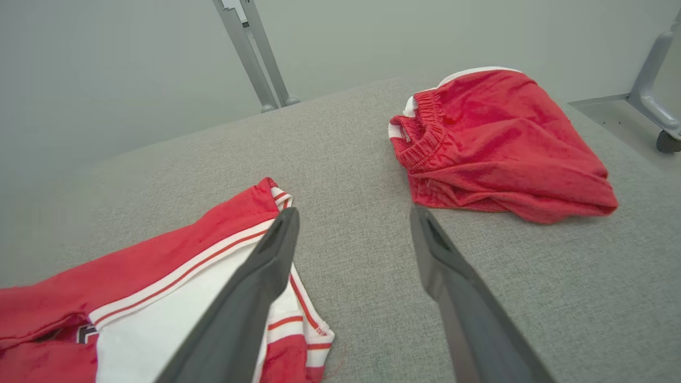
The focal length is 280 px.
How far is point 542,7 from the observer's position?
0.621 meters

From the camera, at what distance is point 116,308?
217mm

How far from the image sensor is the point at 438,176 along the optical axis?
22.0 cm

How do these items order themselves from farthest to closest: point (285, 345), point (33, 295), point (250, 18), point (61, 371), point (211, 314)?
point (250, 18), point (33, 295), point (61, 371), point (285, 345), point (211, 314)

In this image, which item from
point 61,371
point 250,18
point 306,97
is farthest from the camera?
point 306,97

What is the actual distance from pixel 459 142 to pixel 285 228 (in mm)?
203

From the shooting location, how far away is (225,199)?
11.97 inches

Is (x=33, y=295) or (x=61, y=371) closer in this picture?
(x=61, y=371)

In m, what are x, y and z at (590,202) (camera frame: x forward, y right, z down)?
(0.197, 0.182, 0.008)

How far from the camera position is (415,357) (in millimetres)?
175

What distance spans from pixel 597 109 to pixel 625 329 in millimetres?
960

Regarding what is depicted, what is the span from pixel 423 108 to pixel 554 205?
0.139 m

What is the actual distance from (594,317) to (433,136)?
15.9 cm

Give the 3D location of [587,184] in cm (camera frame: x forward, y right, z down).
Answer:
(19.5, 17.8, -0.5)

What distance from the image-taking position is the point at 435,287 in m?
0.081

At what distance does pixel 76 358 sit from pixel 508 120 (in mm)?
421

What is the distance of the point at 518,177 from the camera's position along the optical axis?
0.678 feet

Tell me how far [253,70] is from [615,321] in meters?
0.757

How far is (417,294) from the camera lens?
199 millimetres

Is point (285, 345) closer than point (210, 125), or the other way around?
point (285, 345)

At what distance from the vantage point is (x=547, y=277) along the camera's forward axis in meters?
0.187

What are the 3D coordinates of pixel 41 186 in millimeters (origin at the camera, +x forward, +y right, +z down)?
(456, -499, -9)

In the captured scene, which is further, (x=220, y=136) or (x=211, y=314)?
(x=220, y=136)
